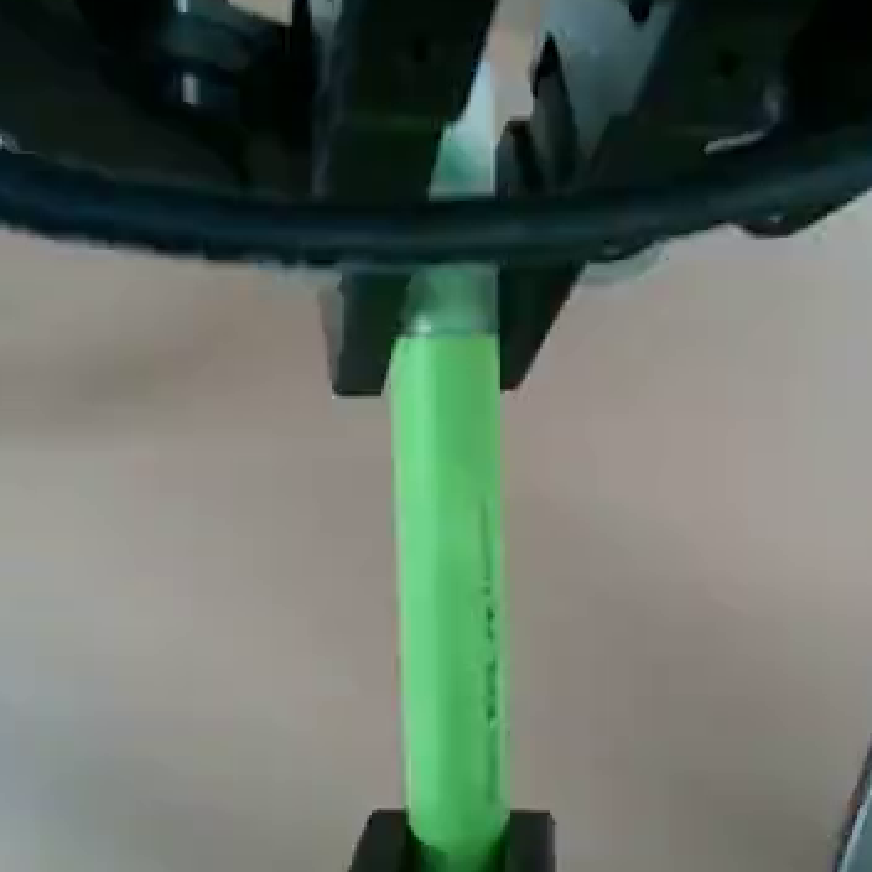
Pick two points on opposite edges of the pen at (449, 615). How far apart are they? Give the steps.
True size ≈ 1.5 cm
Endpoints: (399, 616), (503, 614)
Apparent size = √((503 - 399)² + (616 - 614)²) = 104 px
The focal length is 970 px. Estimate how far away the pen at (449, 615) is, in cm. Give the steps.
Distance from the camera = focal length · true size / apparent size = 970 · 1.5 / 104 = 14.0 cm
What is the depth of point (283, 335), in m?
0.562
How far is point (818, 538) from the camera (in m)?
0.528
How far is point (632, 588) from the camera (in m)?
0.533
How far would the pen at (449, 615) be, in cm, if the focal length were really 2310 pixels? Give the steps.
Distance from the camera = focal length · true size / apparent size = 2310 · 1.5 / 104 = 33.3 cm
